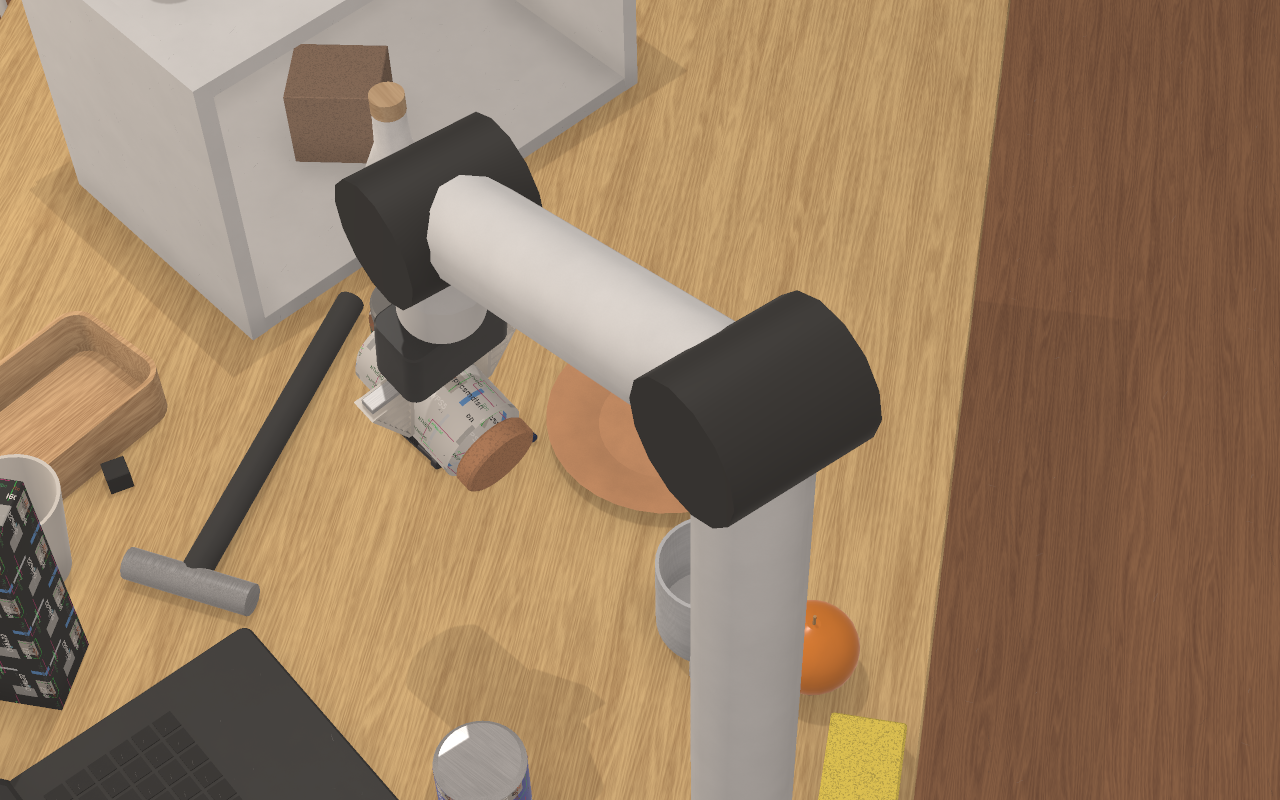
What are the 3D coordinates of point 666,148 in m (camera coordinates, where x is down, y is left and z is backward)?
(-0.238, -0.025, -2.032)

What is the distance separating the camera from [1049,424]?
2.768 m

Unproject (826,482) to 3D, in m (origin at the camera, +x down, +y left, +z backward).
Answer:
(0.068, -0.155, -1.786)

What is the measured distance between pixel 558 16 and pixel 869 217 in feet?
1.236

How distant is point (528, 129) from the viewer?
6.652 ft

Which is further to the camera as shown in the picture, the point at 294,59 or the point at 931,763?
the point at 931,763

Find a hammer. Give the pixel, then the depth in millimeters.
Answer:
(246, 483), 1765 millimeters

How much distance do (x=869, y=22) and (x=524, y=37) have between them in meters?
0.343

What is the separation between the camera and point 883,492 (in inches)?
70.05

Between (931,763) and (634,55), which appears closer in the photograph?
(634,55)

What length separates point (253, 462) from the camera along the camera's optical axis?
1777 millimetres

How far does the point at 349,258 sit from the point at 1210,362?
1354 mm

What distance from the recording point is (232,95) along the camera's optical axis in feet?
6.767

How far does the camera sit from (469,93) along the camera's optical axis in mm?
2059

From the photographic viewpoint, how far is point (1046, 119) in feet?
10.216

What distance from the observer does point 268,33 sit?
1.700 meters

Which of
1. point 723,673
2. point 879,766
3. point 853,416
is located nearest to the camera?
point 853,416

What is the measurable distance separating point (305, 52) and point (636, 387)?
101.9cm

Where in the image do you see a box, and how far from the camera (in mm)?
(333,100), 1941 mm
